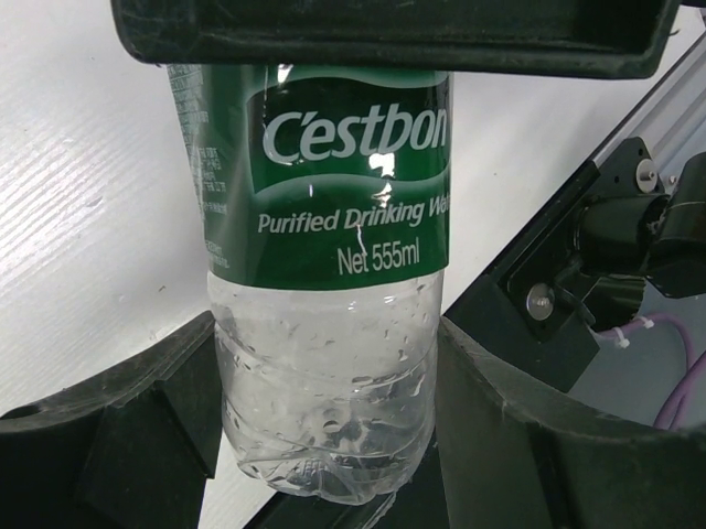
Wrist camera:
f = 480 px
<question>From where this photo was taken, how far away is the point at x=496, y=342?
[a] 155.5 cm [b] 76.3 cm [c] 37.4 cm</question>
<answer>[c]</answer>
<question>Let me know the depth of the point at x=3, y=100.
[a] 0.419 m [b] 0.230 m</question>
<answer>[b]</answer>
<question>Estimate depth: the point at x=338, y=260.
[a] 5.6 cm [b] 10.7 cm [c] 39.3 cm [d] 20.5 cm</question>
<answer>[b]</answer>
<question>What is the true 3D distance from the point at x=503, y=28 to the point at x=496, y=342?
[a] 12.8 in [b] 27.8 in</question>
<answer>[a]</answer>
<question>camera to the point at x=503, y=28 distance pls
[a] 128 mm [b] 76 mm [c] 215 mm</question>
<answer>[b]</answer>
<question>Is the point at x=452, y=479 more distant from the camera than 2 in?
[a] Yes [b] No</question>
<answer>[a]</answer>
